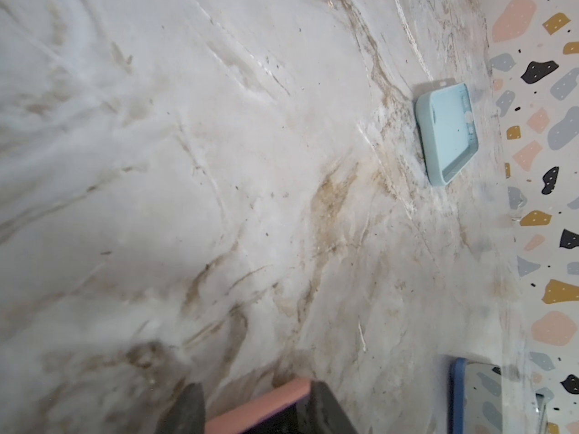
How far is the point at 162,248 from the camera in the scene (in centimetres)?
9.6

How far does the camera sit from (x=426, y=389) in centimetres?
23.4

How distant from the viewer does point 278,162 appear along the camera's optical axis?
142mm

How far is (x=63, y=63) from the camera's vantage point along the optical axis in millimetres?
81

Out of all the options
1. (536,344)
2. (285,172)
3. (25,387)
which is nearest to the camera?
(25,387)

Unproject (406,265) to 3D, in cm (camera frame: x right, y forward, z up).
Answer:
(8.2, 23.1, -3.3)

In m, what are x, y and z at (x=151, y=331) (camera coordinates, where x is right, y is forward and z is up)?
(-0.043, 0.091, -0.033)

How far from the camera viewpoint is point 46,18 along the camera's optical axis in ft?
0.261

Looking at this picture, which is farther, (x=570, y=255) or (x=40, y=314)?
(x=570, y=255)

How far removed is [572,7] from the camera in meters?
0.528

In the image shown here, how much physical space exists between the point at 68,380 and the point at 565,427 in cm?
80.6

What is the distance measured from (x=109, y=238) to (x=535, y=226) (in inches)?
27.01

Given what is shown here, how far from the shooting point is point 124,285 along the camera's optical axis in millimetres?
86

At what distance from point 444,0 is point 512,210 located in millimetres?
383

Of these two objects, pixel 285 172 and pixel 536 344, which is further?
pixel 536 344

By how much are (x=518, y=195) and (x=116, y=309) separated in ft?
2.230

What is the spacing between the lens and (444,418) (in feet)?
0.833

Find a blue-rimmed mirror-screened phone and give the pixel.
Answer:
(476, 414)
